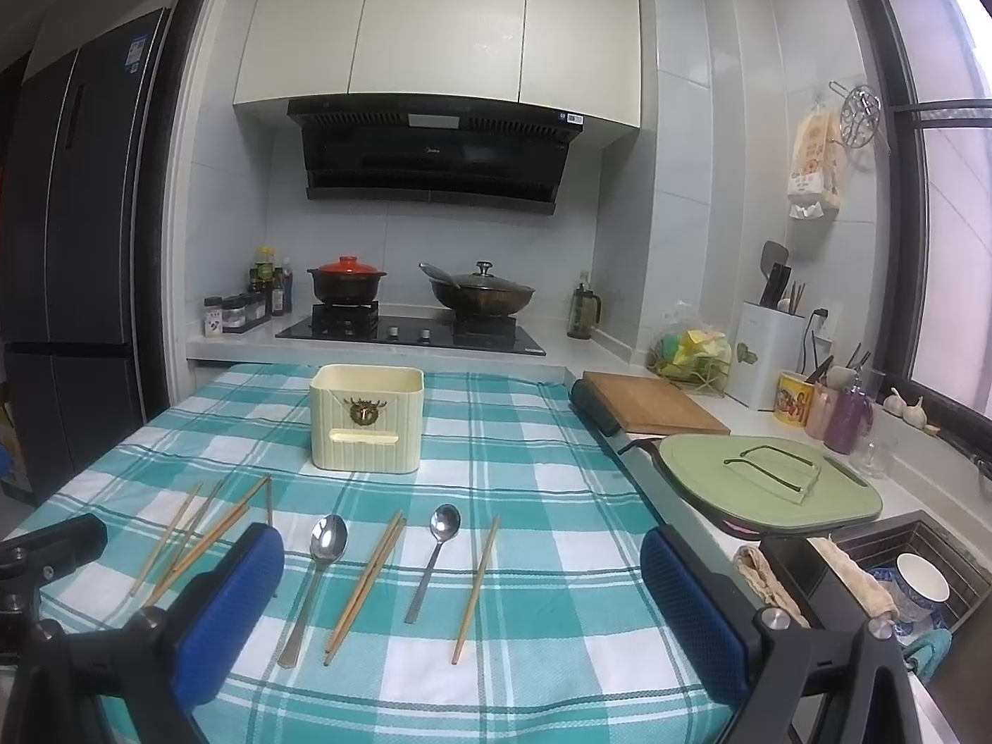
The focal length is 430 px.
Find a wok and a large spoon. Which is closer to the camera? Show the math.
Wok: pixel (480, 293), depth ≈ 117.2 cm
Large spoon: pixel (328, 540), depth ≈ 42.7 cm
Depths: 42.7 < 117.2
Answer: large spoon
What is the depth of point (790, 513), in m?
0.404
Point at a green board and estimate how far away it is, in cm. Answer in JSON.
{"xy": [770, 479], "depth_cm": 48.3}
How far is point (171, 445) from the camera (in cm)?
59.2
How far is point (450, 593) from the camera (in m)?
0.395
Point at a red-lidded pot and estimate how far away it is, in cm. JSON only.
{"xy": [346, 280], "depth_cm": 120.6}
